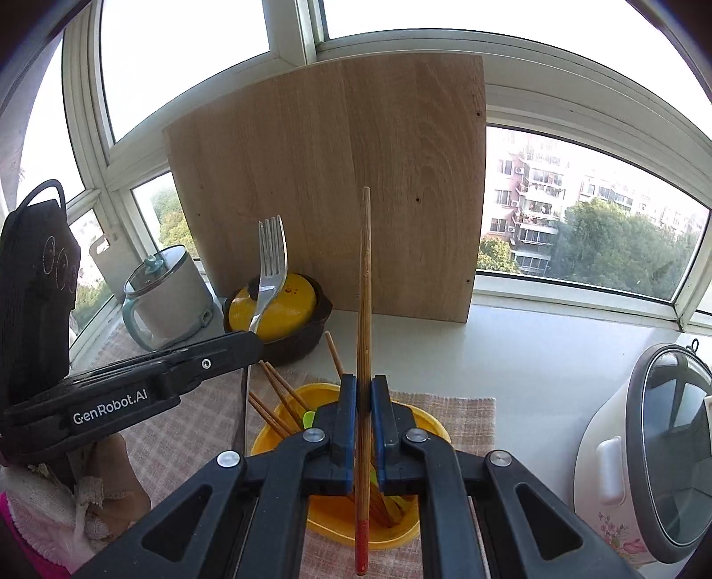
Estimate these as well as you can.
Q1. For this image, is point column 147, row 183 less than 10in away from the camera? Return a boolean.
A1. false

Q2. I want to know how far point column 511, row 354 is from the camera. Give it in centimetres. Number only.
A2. 38

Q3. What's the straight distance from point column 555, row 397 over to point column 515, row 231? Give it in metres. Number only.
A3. 0.29

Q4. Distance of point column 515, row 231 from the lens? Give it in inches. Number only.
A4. 17

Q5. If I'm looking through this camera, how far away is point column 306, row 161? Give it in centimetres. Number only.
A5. 34

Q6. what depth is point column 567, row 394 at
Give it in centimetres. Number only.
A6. 31

